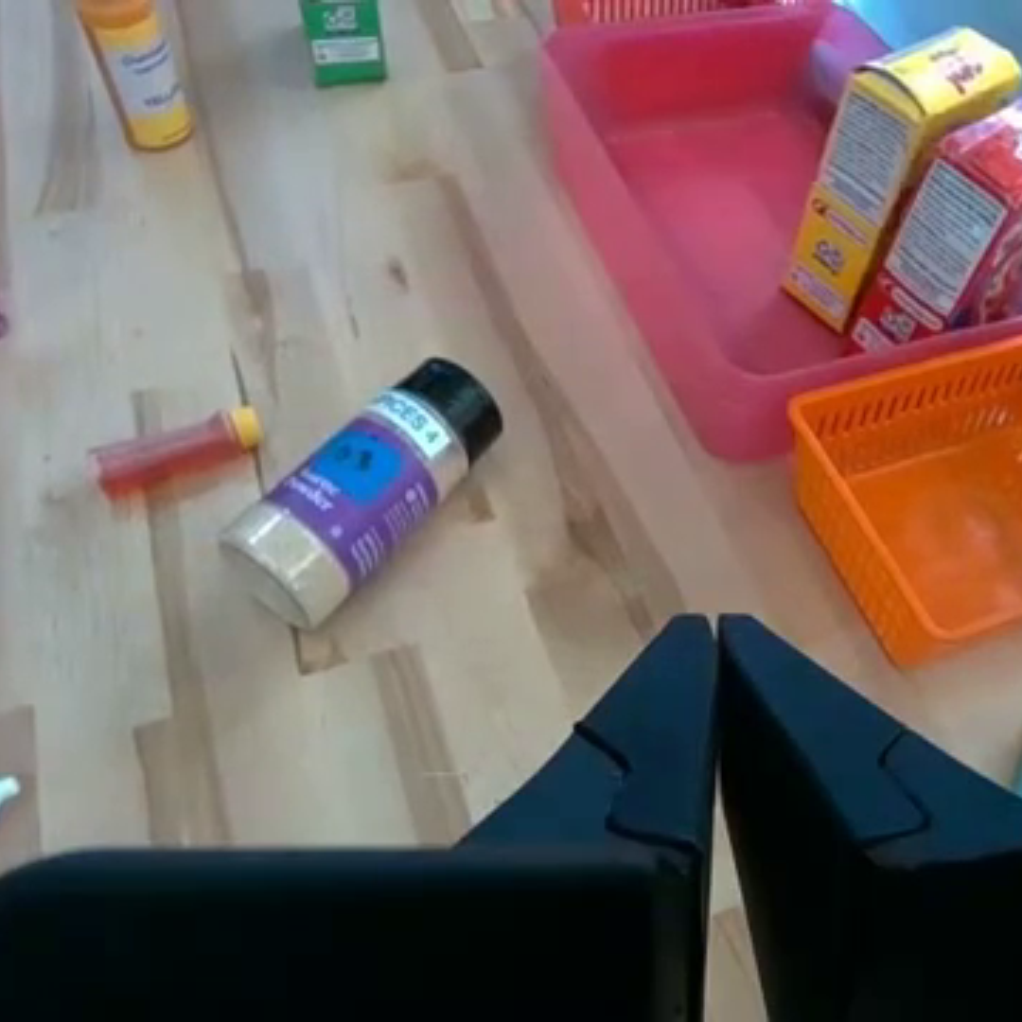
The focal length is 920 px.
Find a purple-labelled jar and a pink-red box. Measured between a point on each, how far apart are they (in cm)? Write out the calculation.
Purple-labelled jar: pixel (313, 540), depth ≈ 31.8 cm
Pink-red box: pixel (1012, 168), depth ≈ 34.8 cm
Difference in the image plane ≈ 29.0 cm
Depth difference = 34.8 - 31.8 = 3.0 cm
Total distance = √(difference in the image plane² + depth difference²) = √(29.0² + 3.0²) = 29.2 cm
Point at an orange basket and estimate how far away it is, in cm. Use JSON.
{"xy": [1006, 484], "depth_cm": 42.2}
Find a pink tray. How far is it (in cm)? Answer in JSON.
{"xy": [685, 112], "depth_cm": 54.2}
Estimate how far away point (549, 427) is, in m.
0.413
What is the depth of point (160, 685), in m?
0.328
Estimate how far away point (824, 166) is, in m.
0.411
